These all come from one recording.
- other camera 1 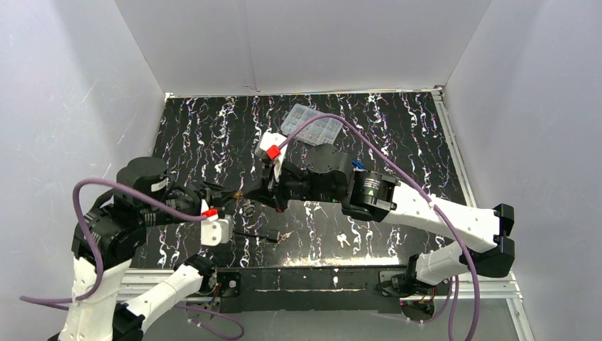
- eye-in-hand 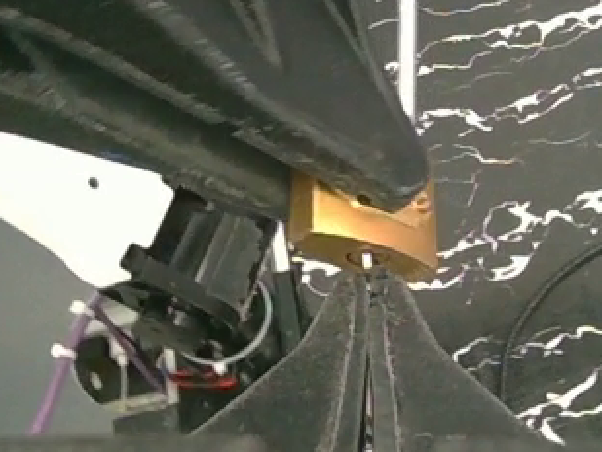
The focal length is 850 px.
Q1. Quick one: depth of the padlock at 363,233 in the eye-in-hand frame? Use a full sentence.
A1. The distance between the lens and the padlock at 363,233 in the eye-in-hand frame is 14.8 centimeters.

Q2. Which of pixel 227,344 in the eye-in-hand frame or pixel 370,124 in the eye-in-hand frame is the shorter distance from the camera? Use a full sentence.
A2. Of pixel 227,344 in the eye-in-hand frame and pixel 370,124 in the eye-in-hand frame, the one in front from the camera's view is pixel 370,124 in the eye-in-hand frame.

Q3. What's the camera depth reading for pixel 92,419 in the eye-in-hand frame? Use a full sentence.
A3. Pixel 92,419 in the eye-in-hand frame lies at roughly 54.3 centimeters from the camera.

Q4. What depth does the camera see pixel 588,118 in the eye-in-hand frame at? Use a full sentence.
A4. The estimated depth of pixel 588,118 in the eye-in-hand frame from the camera is 56.3 centimeters.

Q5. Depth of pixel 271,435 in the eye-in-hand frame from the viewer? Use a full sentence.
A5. Seen from the camera, pixel 271,435 in the eye-in-hand frame lies at a depth of 8.1 centimeters.

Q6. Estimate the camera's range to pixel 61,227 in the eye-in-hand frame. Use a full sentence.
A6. The scene depth at pixel 61,227 in the eye-in-hand frame is 40.1 centimeters.

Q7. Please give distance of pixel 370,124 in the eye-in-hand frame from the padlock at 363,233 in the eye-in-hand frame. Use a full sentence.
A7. Pixel 370,124 in the eye-in-hand frame and the padlock at 363,233 in the eye-in-hand frame sit about 1.9 centimeters from each other.

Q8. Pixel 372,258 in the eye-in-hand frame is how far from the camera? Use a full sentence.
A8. The estimated depth of pixel 372,258 in the eye-in-hand frame from the camera is 15.2 centimeters.

